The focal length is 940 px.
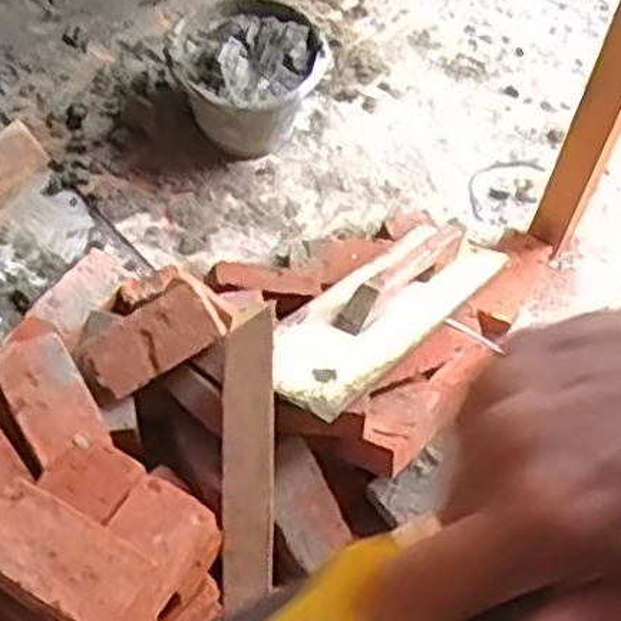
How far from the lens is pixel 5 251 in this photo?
139.5 cm

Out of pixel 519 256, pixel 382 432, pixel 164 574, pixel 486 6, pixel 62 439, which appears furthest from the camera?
pixel 486 6

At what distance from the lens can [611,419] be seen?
24.7 cm

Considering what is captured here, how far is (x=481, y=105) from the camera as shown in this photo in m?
1.570

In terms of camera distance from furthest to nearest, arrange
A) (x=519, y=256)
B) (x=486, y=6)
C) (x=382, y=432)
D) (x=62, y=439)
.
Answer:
(x=486, y=6), (x=519, y=256), (x=382, y=432), (x=62, y=439)

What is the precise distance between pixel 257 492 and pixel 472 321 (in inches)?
17.83

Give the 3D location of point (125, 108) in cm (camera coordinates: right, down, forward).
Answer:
(-29.4, -32.1, 147.8)

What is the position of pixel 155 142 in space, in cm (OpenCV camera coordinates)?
(-24.9, -26.9, 149.6)

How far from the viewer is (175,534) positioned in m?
0.851

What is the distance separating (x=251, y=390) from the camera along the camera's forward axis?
102.7 centimetres

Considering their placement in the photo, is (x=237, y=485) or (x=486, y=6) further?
(x=486, y=6)

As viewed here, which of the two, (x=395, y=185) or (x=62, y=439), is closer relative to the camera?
(x=62, y=439)

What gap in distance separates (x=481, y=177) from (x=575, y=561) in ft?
4.282

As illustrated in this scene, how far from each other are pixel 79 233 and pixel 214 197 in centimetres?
21.4

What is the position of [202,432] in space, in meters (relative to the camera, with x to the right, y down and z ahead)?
(-0.132, 0.150, 1.142)

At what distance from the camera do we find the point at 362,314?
1156 mm

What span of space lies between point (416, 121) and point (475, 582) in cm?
136.9

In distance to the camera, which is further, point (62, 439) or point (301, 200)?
point (301, 200)

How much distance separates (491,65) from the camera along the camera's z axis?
1.635m

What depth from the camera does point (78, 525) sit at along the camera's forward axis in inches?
31.59

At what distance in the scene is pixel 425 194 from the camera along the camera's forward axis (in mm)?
1503

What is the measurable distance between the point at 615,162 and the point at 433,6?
16.64 inches

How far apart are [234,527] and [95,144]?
2.349 feet
